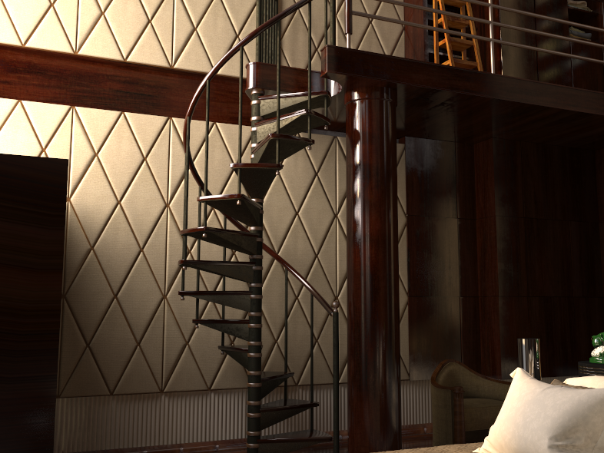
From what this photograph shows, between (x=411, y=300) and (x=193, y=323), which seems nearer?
(x=193, y=323)

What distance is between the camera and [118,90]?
4476mm

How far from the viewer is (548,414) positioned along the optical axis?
6.91 feet

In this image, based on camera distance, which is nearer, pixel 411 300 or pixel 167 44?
pixel 167 44

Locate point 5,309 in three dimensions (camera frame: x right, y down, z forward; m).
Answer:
(-1.23, 0.35, 2.88)

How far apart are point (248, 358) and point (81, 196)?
1.44m

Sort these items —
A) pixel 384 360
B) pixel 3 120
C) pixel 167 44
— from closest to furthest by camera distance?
pixel 384 360
pixel 3 120
pixel 167 44

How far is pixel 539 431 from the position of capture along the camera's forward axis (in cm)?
210

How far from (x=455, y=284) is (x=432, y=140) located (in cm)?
113

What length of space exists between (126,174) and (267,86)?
3.49ft

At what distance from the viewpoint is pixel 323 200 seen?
4857mm

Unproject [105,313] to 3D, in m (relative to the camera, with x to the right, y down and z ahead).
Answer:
(-1.20, 0.53, 4.21)

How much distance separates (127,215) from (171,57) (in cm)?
111

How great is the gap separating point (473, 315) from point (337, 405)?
5.76 feet

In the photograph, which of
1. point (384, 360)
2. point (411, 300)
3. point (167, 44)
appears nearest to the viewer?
point (384, 360)

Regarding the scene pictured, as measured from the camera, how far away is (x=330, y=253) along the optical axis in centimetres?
484

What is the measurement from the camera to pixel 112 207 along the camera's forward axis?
4.28m

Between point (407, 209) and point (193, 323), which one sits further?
point (407, 209)

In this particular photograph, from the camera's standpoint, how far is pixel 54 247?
298 cm

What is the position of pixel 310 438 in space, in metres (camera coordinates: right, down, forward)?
(0.05, 1.21, 3.93)

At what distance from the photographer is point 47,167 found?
9.85ft

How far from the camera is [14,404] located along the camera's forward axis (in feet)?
9.37

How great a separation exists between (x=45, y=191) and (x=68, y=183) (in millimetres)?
1268
